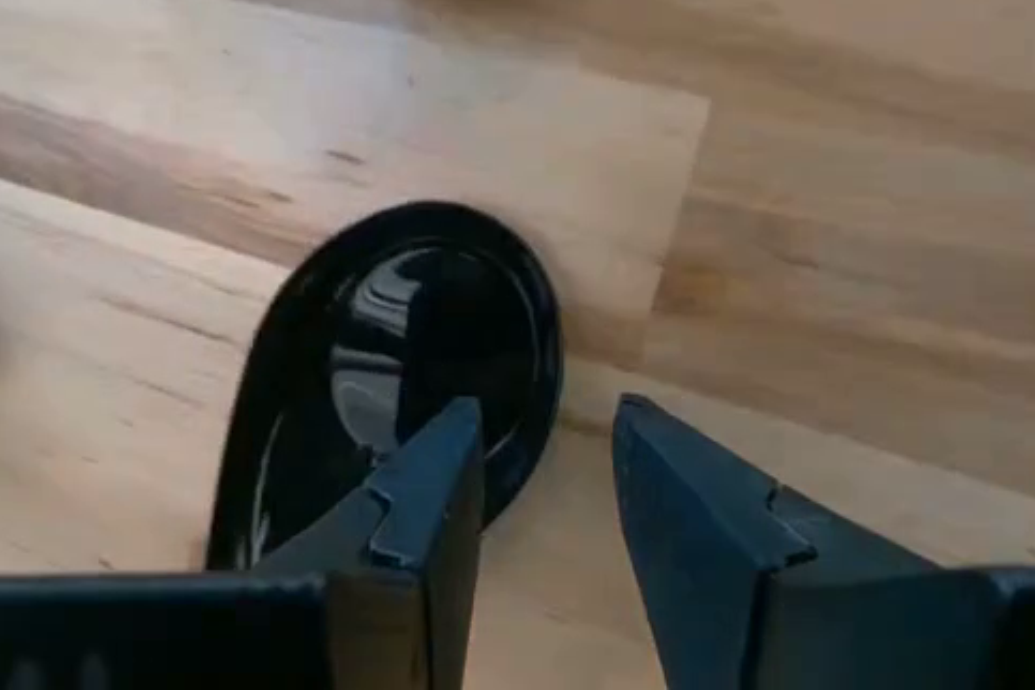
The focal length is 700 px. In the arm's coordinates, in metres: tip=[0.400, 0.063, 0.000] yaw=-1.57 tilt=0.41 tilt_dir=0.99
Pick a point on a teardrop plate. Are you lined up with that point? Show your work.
Teardrop plate: pixel (401, 380)
Spot straight below the gripper: (561, 415)
Error right in the picture: about -0.028 m
Error up in the picture: about 0.004 m
Picture right, in the arm's axes = (cos(yaw), sin(yaw)) = (cos(-1.57), sin(-1.57)) = (0.001, -1.000)
Picture up, in the arm's axes = (-sin(yaw), cos(yaw)) = (1.000, 0.001)
Move = error right * picture right + error up * picture up = -0.028 * (0.001, -1.000) + 0.004 * (1.000, 0.001) = (0.004, 0.028) m
New position = tip + move = (0.400, 0.063) + (0.004, 0.028) = (0.404, 0.091) m
Distance to move = sqrt(0.004^2 + 0.028^2) = 0.028 m
Lined up (within 0.02 m)? 0.028 >= 0.02, so no
